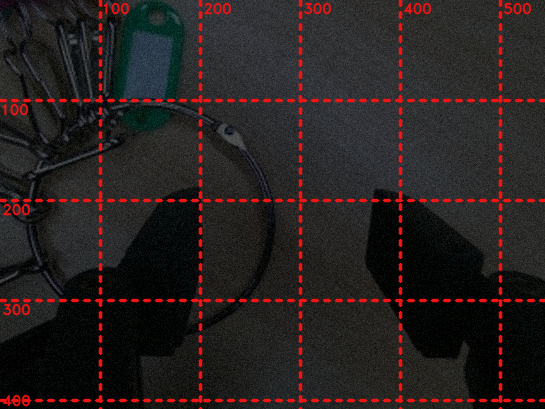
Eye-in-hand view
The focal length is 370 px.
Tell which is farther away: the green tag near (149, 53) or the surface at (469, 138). The surface at (469, 138)
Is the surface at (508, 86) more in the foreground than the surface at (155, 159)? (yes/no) No
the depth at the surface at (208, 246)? About 0.139 m
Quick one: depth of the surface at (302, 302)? About 0.146 m
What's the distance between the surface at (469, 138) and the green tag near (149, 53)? About 0.133 m
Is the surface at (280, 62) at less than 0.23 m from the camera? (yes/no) Yes
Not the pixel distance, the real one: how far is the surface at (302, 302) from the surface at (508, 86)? About 0.127 m
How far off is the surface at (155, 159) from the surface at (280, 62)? About 0.060 m
